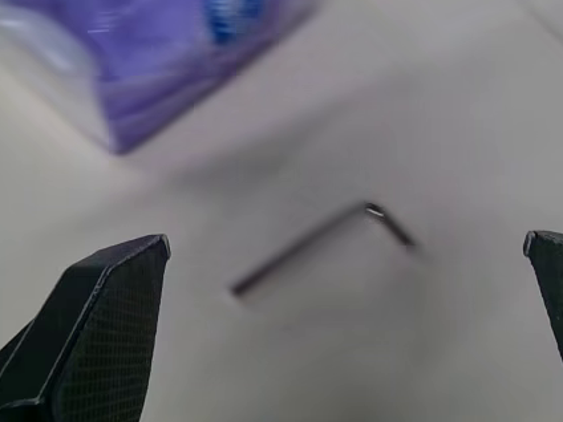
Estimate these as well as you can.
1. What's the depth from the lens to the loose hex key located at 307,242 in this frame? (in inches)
7.6 in
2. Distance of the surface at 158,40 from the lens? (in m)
0.182 m
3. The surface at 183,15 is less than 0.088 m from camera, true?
no
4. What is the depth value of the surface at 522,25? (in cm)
27.6 cm
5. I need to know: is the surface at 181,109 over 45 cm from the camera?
no
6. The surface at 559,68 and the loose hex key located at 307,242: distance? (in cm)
17.0 cm
